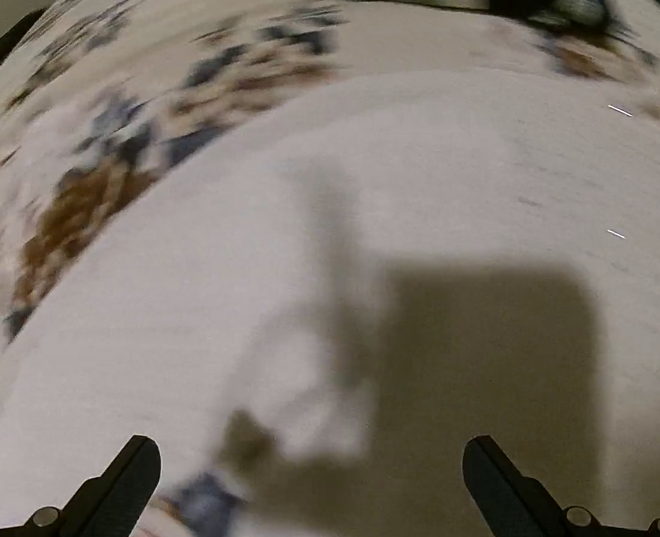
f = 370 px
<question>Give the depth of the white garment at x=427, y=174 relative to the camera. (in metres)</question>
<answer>0.182</answer>
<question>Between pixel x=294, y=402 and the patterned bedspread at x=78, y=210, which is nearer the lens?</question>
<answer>pixel x=294, y=402</answer>
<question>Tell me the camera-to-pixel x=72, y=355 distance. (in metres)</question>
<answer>0.174</answer>
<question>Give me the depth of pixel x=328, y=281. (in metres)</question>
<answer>0.170</answer>
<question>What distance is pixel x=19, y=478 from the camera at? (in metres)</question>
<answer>0.146</answer>
